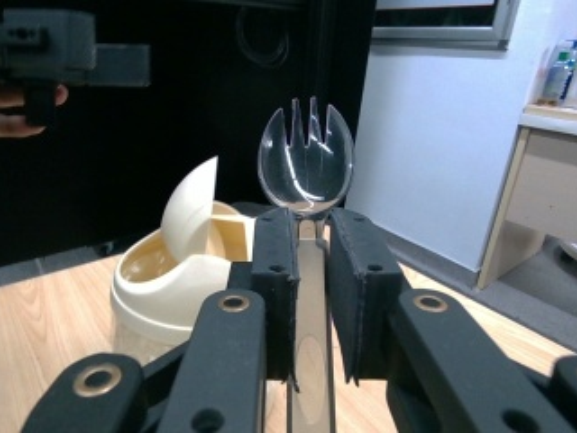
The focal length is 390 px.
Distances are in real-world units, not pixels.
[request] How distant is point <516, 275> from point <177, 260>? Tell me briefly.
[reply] That's roughly 1.80 meters.
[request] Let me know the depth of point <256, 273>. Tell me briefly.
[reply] Maybe 0.08 meters.
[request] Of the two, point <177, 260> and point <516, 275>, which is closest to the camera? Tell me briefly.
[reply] Going with point <177, 260>.
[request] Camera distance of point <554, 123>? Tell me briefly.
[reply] Around 1.28 meters.
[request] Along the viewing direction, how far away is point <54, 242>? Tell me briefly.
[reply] About 1.34 meters from the camera.
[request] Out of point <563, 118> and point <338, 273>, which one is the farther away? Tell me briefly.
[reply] Point <563, 118>.
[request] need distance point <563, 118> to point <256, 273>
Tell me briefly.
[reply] Close to 1.52 meters.
